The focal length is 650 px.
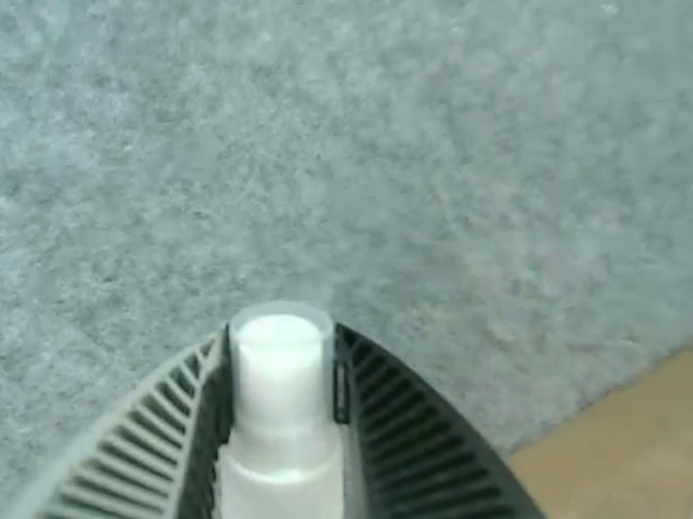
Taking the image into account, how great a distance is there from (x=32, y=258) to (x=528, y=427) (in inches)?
8.68

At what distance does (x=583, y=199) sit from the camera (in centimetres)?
30.6

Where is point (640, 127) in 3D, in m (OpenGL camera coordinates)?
(0.139, 0.062, -0.317)

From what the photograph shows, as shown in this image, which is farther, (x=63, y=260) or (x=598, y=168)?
(x=598, y=168)

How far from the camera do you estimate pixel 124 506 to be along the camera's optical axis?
0.085 metres

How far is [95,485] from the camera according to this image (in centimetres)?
8.8

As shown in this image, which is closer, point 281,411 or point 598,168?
point 281,411

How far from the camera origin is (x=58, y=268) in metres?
0.226

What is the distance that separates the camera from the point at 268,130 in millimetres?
251

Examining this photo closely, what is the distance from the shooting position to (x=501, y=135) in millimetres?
289

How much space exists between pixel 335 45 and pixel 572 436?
0.651ft

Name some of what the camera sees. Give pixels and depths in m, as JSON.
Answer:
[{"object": "box", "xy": [666, 475], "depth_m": 0.329}]

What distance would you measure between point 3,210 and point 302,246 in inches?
4.24

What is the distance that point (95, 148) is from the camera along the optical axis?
0.751ft

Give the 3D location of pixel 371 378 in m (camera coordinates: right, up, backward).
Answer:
(0.005, -0.022, -0.120)

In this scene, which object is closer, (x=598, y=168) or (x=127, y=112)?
(x=127, y=112)

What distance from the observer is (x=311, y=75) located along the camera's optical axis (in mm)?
257

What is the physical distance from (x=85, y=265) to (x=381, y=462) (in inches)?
6.57
